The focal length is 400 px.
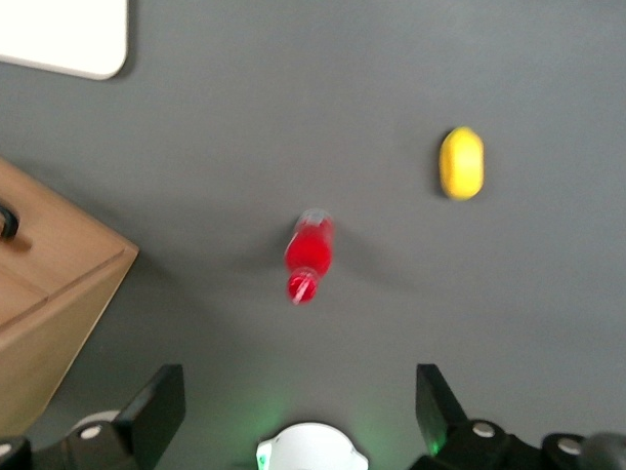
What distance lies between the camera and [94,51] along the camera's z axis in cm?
48.4

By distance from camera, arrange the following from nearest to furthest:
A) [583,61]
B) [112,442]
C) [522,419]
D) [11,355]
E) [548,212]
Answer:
[112,442] → [11,355] → [583,61] → [548,212] → [522,419]

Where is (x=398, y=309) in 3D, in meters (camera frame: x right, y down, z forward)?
(0.125, 0.109, 0.577)

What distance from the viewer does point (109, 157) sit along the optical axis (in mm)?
529

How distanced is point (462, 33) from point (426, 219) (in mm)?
229

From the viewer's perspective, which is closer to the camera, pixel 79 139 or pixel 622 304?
pixel 79 139

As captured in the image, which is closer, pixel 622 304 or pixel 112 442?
pixel 112 442

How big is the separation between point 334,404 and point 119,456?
1.978ft

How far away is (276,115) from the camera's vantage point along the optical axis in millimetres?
500

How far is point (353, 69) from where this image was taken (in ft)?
1.568

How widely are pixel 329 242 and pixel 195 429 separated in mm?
434

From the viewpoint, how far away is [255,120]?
1.653 feet

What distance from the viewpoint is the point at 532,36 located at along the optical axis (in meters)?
0.456

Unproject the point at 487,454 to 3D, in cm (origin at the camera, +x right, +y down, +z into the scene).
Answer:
(3.8, 4.8, 8.5)

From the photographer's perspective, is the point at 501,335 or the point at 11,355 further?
the point at 501,335

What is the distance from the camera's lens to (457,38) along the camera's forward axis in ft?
1.513

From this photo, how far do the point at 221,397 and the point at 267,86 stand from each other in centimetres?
48.3

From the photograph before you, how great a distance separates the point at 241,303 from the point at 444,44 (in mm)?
437

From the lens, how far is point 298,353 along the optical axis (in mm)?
609

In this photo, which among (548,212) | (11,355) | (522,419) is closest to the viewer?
(11,355)

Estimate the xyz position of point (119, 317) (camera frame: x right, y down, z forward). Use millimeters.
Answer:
(-296, 126, 606)

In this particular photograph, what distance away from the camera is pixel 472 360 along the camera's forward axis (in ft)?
1.963

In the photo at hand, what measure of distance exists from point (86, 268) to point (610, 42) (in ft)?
2.205
